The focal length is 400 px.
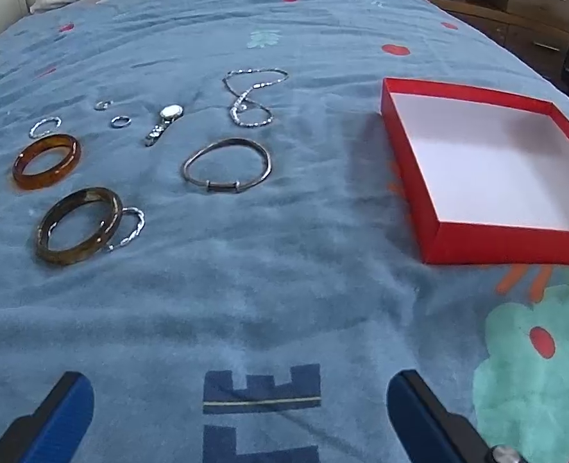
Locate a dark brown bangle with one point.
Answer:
(79, 225)

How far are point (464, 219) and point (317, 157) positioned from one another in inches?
4.94

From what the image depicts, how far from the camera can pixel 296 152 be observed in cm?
32.1

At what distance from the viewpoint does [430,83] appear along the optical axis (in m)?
0.360

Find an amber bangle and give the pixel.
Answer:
(47,162)

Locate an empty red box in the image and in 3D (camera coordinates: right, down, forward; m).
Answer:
(509,169), at (0.211, -0.061, 0.322)

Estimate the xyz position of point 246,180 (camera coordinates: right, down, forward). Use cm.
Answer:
(-2.9, -3.9, 29.8)

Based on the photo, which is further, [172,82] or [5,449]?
[172,82]

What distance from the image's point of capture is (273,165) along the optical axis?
0.309m

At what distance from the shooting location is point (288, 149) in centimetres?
32.4

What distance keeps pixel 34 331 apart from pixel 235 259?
0.139 m

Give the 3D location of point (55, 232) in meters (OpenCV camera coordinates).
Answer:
(-0.178, -0.002, 0.271)

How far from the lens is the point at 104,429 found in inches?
6.62

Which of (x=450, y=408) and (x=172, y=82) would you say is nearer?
(x=450, y=408)

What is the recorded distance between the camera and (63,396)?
0.279ft

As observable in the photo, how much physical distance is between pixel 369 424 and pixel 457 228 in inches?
4.82

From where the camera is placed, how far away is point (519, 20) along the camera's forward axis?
52.77 inches

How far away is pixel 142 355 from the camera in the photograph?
0.654 ft

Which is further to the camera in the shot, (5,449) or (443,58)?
(443,58)

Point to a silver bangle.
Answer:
(227, 165)

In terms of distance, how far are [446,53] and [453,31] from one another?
0.720ft
